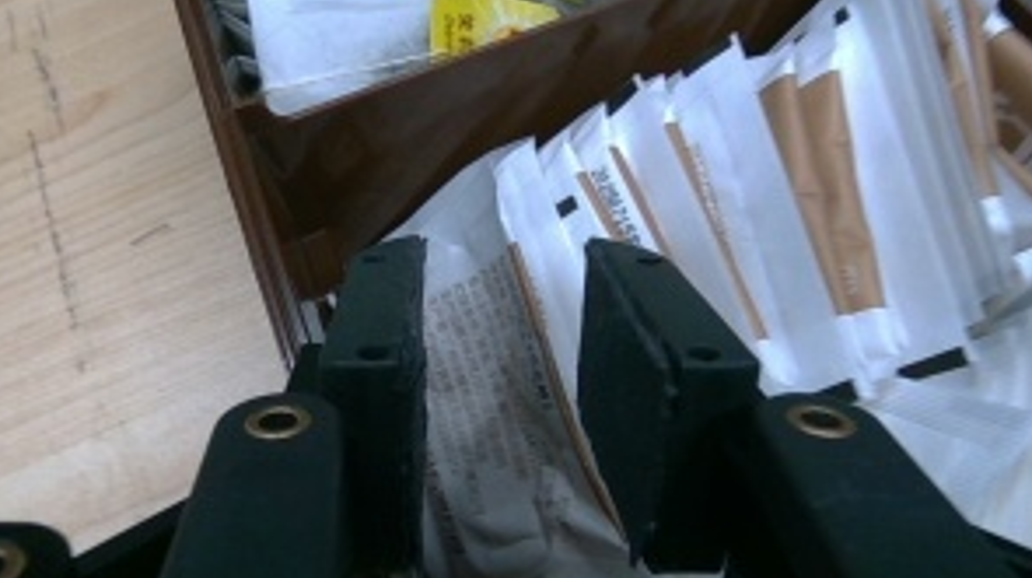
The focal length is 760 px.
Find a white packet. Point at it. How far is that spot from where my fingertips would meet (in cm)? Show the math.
Where the fingertips would meet: pixel (485, 293), depth ~ 10.8 cm
White packet: pixel (341, 26), depth ~ 14.2 cm
Forward = object depth - fingertip depth = 14.2 - 10.8 = 3.4 cm
Right of the fingertips ~ -2.5 cm
Down from the fingertips ~ -5.1 cm
Total distance = sqrt(forward**2 + right**2 + down**2) = sqrt(3.4**2 + (-2.5)**2 + (-5.1)**2) = 6.6 cm
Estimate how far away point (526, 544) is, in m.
0.114
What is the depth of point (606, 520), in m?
0.110
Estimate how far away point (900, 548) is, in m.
0.057
